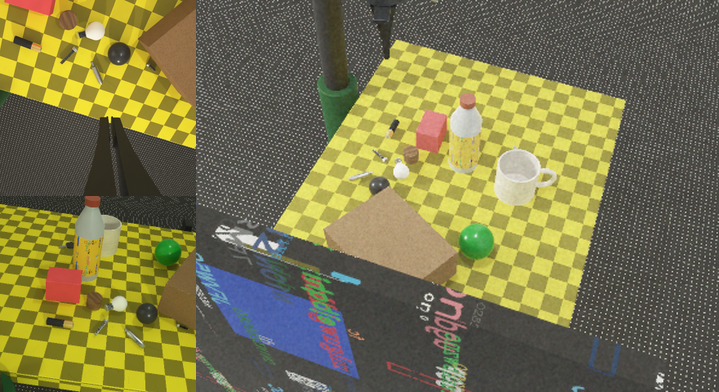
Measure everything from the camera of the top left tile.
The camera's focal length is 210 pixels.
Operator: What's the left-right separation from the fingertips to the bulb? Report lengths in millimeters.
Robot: Left by 11 millimeters.
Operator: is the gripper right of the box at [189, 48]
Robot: No.
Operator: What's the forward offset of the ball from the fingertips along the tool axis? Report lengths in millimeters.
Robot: ~264 millimeters.
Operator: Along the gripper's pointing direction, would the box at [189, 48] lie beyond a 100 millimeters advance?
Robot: Yes.
